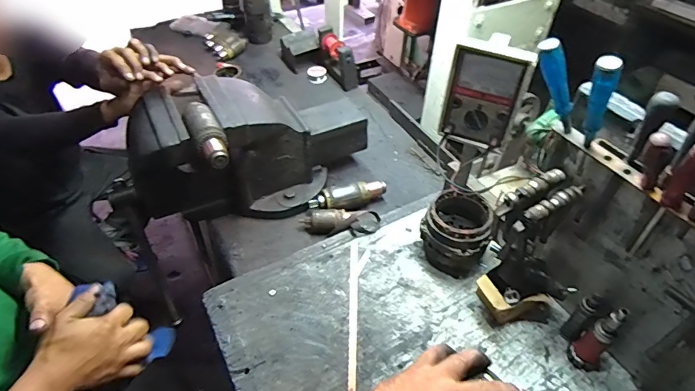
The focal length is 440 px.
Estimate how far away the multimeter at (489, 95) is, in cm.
72.7
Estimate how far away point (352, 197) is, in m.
0.995
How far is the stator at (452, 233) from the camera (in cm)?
86.5
